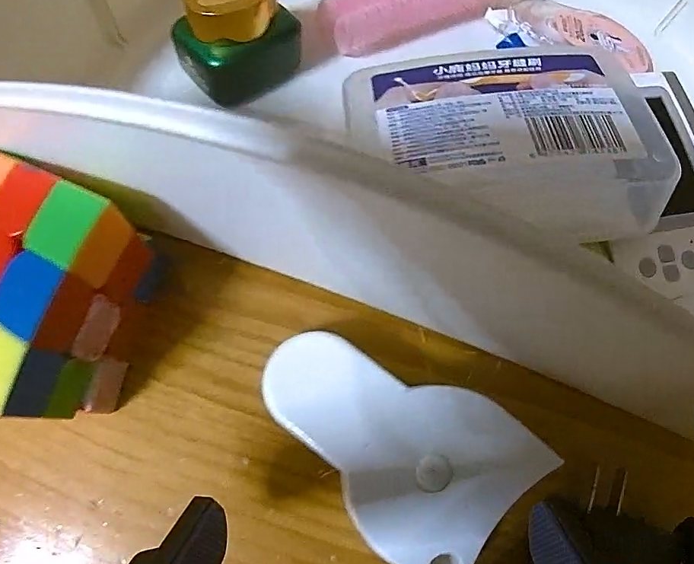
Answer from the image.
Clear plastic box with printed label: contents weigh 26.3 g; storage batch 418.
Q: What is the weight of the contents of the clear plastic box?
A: 26.3 g
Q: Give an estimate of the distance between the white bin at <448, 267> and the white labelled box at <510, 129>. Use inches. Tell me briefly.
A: Somewhere around 2.1 in.
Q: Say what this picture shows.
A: It shows a close view of a wooden tabletop with a puzzle cube and a white plastic object in front of a white bin of small items.
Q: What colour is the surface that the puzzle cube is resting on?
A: Warm brown
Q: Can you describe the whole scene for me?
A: A wooden surface holds a colourful puzzle cube, a smooth white plastic piece with a rounded end and a pointed end, and a black plug with metal prongs. Behind them is a white bin holding a clear plastic box with a printed label, a green bottle with a gold cap, a pink item and a white device with buttons. Dark gripper tips show at the bottom edge.
